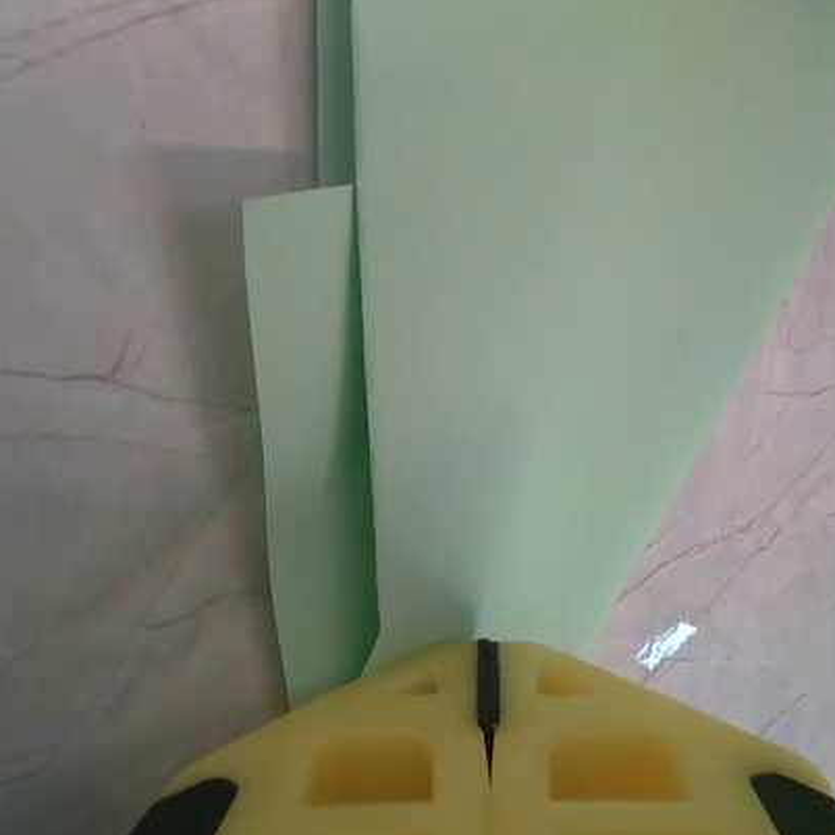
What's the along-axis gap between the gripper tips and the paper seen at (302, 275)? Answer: 0.2 inches ahead.
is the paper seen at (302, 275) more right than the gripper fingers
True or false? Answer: false
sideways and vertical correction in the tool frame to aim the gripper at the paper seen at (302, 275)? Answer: Shift 0.7 inches to the left and 1.9 inches up.
